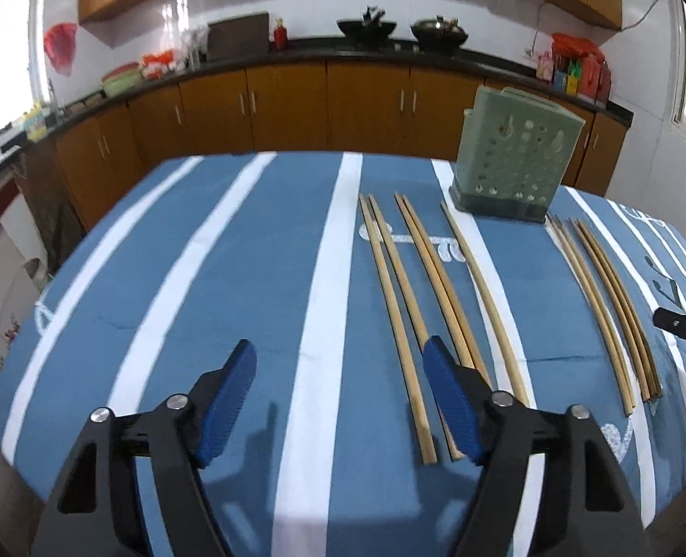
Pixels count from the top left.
the spot at pixel (528, 234) depth (from camera) ... 28.4 centimetres
depth of the spot at pixel (334, 155) ... 40.9 centimetres
depth to the spot at pixel (94, 282) ... 21.9 centimetres
estimated depth of the spot at pixel (100, 275) ... 22.7 centimetres
the spot at pixel (492, 95) depth (from camera) ... 20.5 centimetres
camera-to-spot at pixel (540, 130) distance ... 22.1 centimetres
